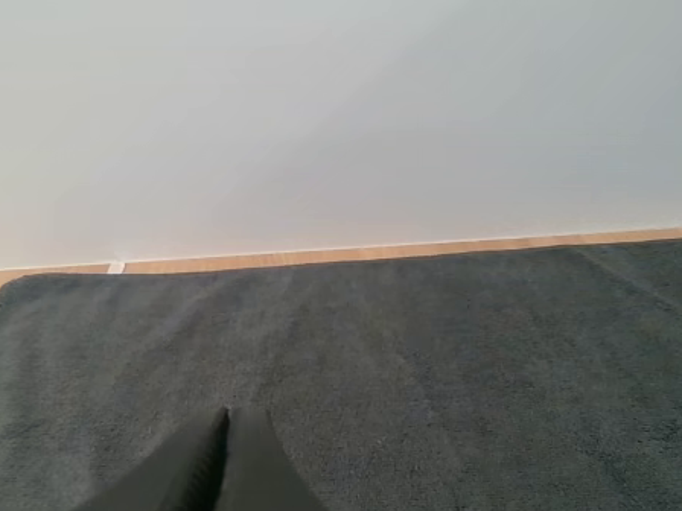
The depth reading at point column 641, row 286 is 43 cm.
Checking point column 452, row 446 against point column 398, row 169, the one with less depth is point column 452, row 446.
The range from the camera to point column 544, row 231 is 51 cm.
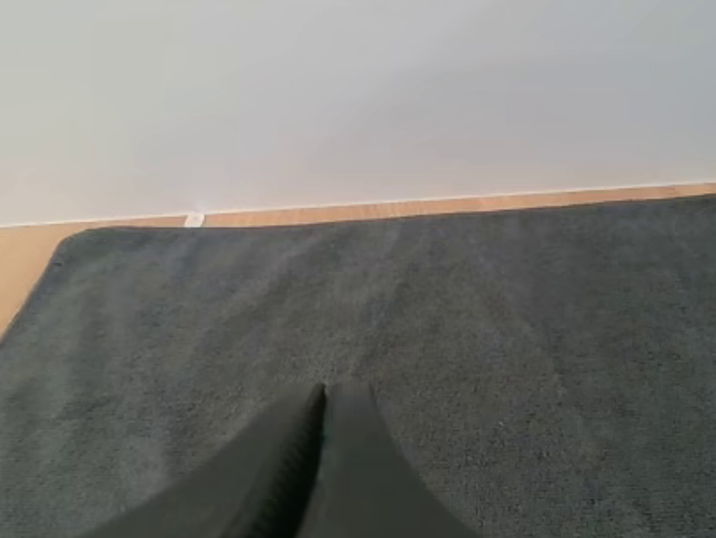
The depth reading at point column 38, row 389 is 35 cm.
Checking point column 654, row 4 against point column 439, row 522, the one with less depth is point column 439, row 522.
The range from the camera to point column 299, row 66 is 44 cm.
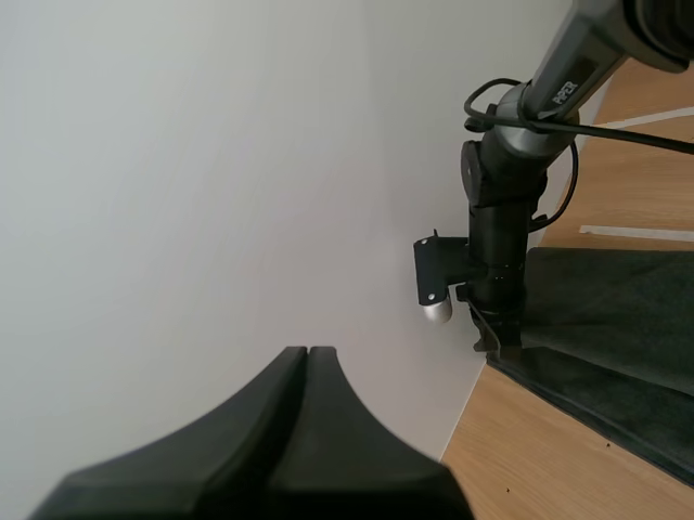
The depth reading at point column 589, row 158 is 60 cm.
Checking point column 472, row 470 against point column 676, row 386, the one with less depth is point column 676, row 386.
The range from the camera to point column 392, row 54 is 48 cm.
